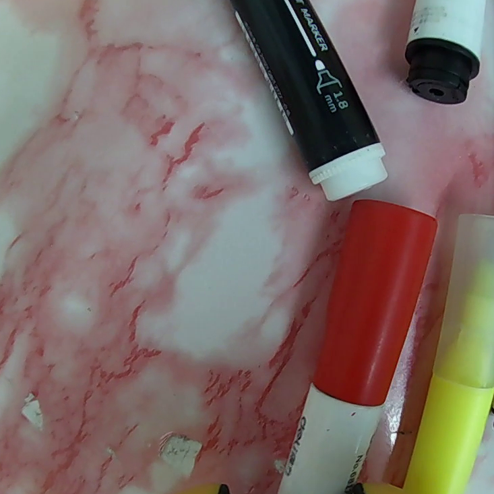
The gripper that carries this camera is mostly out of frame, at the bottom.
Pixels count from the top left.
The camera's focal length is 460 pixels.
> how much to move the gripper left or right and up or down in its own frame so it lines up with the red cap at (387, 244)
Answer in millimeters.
24 mm right; 50 mm up.
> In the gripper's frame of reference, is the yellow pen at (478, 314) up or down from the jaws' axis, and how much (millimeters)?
36 mm up.
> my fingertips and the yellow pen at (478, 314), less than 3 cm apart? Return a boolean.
False
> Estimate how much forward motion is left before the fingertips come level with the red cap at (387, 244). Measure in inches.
About 0.6 in.
